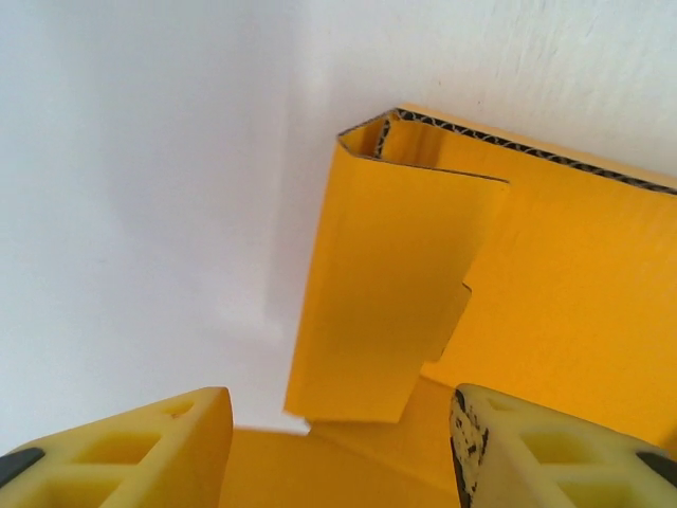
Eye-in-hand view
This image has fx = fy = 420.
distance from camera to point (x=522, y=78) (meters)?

0.114 meters.

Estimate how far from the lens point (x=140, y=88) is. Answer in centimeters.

15.8 centimeters.

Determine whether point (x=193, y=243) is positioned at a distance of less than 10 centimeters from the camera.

No.

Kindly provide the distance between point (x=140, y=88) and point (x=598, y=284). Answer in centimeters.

17.7 centimeters.

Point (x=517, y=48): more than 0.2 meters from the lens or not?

No.

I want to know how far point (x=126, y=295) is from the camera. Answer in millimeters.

219 millimeters.

